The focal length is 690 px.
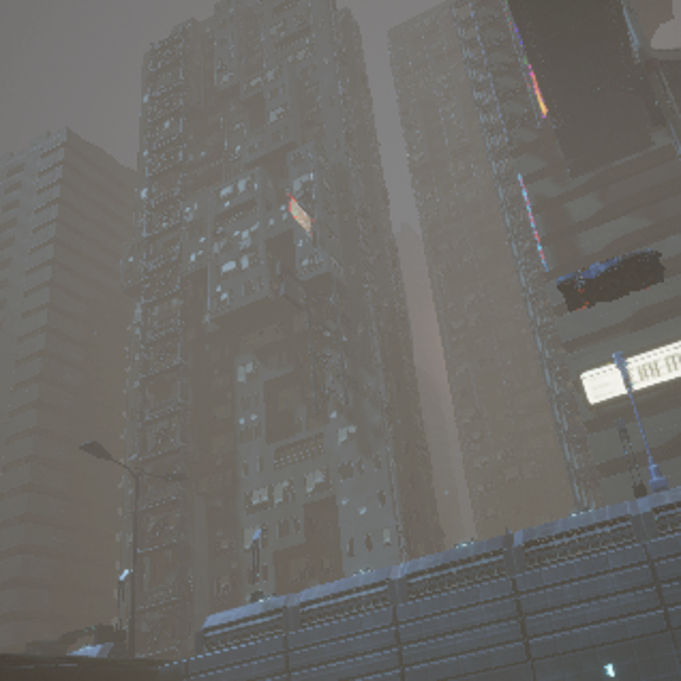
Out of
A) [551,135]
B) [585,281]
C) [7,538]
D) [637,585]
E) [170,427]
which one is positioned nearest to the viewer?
[637,585]

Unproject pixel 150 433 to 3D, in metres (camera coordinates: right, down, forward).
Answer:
(-16.52, 8.75, 65.67)

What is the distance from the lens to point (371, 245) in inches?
2756

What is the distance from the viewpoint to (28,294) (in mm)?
85690

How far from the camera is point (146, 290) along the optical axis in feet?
231

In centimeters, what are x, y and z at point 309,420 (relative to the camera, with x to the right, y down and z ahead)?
(-230, 705, 5964)

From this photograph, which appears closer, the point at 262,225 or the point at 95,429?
the point at 262,225

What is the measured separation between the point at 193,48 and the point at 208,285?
36435mm

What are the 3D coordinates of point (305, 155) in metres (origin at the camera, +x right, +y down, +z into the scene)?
(-2.63, -16.65, 66.43)

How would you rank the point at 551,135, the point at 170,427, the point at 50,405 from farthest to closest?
the point at 50,405
the point at 170,427
the point at 551,135

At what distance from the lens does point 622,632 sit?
25380 millimetres

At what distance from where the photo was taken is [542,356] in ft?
163

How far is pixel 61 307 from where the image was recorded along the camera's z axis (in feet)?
274

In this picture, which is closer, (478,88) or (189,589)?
(189,589)

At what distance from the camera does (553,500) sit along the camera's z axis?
217 ft

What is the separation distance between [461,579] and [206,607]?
2966cm

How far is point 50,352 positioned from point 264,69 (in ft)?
123

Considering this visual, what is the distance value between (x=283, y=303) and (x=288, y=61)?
29170 millimetres

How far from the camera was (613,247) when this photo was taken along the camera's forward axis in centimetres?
4688

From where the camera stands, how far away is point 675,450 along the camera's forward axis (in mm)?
39176

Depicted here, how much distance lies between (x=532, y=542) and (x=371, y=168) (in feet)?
174

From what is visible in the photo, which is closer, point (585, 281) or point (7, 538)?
point (585, 281)

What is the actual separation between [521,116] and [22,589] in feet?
194
